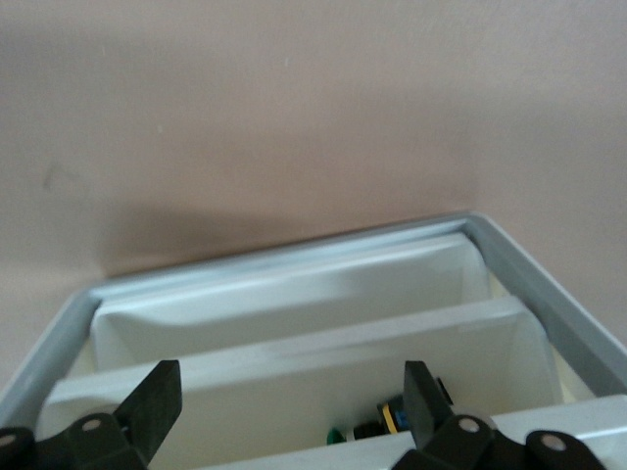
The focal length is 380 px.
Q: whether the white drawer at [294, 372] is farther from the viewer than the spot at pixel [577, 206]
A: no
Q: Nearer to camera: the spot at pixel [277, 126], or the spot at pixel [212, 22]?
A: spot at pixel [212, 22]
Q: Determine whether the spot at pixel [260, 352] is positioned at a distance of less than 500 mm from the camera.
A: yes
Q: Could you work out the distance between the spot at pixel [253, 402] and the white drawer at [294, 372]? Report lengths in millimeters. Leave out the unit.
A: 35
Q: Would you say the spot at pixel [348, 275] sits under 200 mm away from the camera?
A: no
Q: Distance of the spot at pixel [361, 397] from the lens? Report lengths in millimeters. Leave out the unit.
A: 220
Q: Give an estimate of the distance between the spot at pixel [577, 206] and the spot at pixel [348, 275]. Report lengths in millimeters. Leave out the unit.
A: 171
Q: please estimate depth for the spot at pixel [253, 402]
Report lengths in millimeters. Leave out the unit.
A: 212
